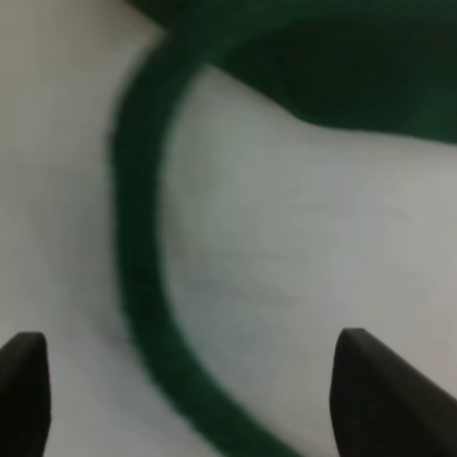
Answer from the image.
sideways alignment to the handle at (142, 239):
0.6 inches left.
axial distance tip to the handle at (142, 239):
4.2 inches.
